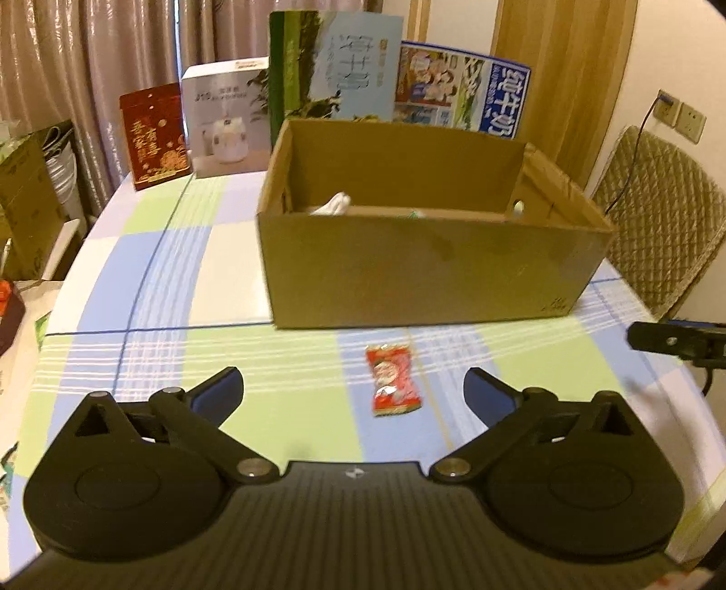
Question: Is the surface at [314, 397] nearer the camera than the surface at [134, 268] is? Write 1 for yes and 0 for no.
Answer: 1

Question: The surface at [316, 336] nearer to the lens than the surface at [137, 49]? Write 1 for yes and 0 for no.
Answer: 1

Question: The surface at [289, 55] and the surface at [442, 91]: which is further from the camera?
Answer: The surface at [442, 91].

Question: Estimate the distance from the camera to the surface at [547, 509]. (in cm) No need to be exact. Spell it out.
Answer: Four centimetres.

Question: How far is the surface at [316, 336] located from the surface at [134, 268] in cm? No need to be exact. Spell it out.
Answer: Twenty-five centimetres.

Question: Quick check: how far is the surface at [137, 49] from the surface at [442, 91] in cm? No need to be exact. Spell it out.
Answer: One hundred twenty-six centimetres.

